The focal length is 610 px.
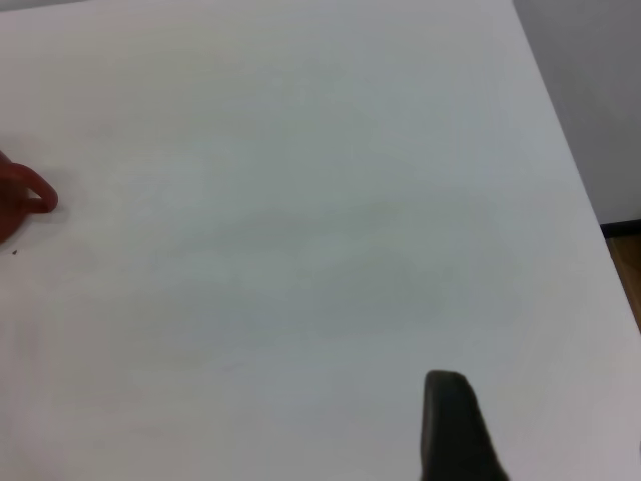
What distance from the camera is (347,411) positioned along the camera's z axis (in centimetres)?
42.3

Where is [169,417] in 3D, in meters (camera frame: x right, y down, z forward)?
(-0.100, 0.119, 0.423)

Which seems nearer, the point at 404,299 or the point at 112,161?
the point at 404,299

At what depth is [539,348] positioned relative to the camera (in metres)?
0.444

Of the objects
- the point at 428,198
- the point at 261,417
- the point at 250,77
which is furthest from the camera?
the point at 250,77

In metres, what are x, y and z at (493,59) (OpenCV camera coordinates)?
(0.169, -0.177, 0.583)

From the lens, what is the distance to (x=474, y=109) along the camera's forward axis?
553 millimetres

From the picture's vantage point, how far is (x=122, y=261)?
483mm

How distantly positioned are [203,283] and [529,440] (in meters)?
0.259

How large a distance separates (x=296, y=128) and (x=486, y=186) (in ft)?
0.565

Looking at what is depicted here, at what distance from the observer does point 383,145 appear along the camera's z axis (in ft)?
1.755

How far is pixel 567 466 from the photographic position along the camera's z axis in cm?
40.4

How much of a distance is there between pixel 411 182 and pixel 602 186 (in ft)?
2.327

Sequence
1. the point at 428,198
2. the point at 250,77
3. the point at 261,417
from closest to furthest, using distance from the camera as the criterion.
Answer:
the point at 261,417, the point at 428,198, the point at 250,77

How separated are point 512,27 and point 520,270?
26.9 cm

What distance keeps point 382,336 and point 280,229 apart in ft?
0.393

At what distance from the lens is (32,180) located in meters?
0.473

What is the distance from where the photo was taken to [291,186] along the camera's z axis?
51.6 cm

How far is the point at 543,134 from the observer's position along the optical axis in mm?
538

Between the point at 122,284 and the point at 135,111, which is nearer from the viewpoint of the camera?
the point at 122,284

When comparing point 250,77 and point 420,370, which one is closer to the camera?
point 420,370

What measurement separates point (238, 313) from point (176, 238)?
0.084 metres

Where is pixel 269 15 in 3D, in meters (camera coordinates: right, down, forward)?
(-0.045, -0.231, 0.616)
